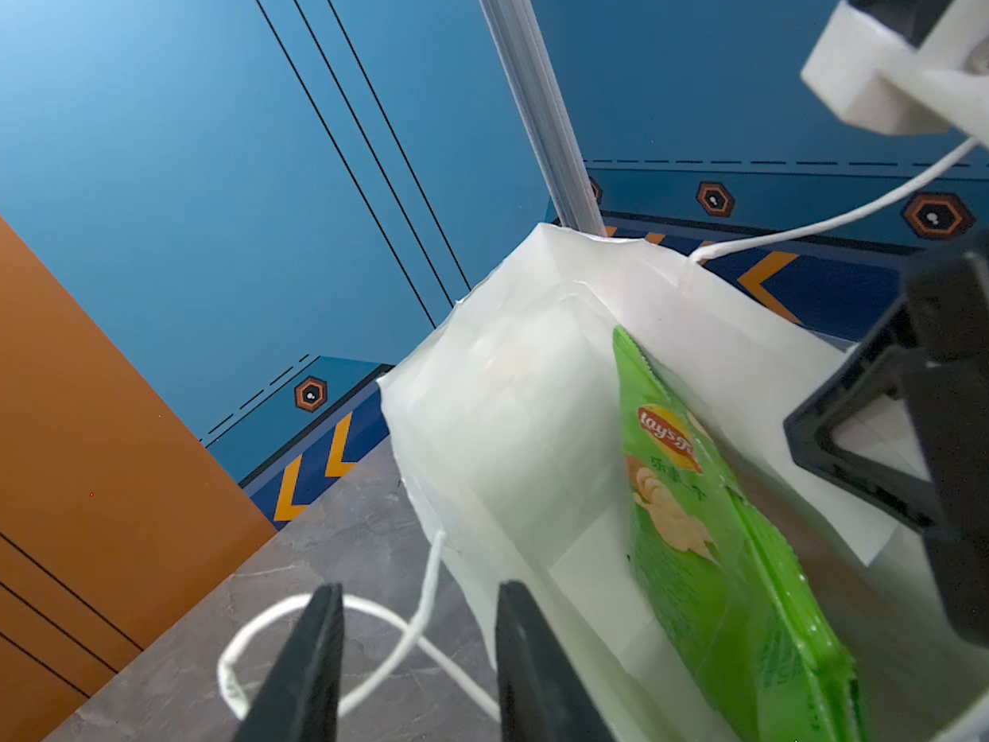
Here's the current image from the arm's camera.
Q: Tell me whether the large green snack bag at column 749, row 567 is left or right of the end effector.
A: right
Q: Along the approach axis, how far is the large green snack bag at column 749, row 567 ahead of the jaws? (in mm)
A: 59
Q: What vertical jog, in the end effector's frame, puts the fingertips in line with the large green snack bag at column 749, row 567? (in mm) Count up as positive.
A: -63
